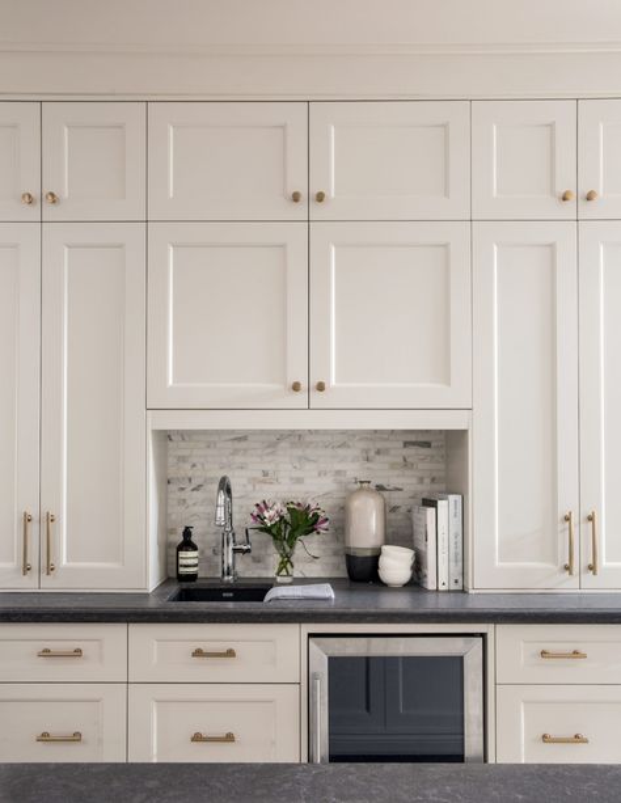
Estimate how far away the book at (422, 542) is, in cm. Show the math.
Edges: (423, 505), (426, 589)
Actual span ≈ 28.6 cm
Span in the image = √((426 - 423)² + (589 - 505)²) = 84 px
Focal length ≈ 730 px
Distance from the camera = focal length × actual span / span in the image = 730 × 28.6 / 84 = 248.5 cm
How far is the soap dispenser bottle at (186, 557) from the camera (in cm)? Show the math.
Edges: (187, 525), (187, 582)
Actual span ≈ 20.4 cm
Span in the image = 582 - 525 = 57 px
Distance from the camera = focal length × actual span / span in the image = 730 × 20.4 / 57 = 261.3 cm
